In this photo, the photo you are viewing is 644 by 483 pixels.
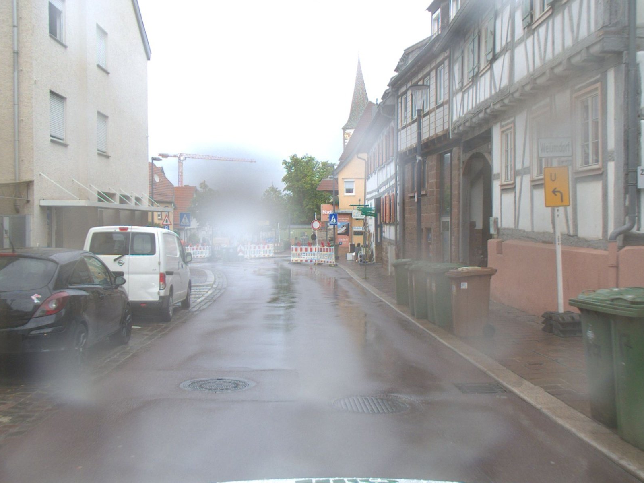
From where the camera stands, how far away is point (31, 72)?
17.0 metres

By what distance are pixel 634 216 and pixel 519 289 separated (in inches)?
175

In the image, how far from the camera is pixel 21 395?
273 inches

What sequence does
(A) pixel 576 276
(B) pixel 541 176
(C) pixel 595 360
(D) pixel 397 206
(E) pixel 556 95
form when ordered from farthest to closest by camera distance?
(D) pixel 397 206
(B) pixel 541 176
(E) pixel 556 95
(A) pixel 576 276
(C) pixel 595 360

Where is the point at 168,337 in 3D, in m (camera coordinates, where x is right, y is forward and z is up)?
(-2.55, 10.80, -1.53)

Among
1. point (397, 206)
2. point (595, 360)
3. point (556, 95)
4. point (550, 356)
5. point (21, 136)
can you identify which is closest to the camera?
point (595, 360)

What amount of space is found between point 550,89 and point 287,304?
28106 millimetres

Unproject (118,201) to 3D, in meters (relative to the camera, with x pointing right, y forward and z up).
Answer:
(-7.59, 24.18, 1.45)

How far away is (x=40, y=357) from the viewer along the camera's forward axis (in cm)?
718

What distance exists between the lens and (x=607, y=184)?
10277mm

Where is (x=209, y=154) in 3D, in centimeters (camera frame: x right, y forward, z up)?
(-601, 3457, 442)

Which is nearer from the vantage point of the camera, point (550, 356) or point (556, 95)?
point (550, 356)

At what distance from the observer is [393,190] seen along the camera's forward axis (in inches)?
1170

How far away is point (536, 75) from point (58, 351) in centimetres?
965

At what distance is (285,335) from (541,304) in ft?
17.2

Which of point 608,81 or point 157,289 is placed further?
point 157,289

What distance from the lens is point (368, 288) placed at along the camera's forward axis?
21560 mm

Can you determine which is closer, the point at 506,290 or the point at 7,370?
the point at 7,370

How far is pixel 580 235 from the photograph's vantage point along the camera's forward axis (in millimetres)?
11209

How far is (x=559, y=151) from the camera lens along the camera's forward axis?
417 inches

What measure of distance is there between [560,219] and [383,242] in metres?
21.1

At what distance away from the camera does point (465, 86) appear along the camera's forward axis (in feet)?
59.7

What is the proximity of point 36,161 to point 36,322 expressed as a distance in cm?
1135
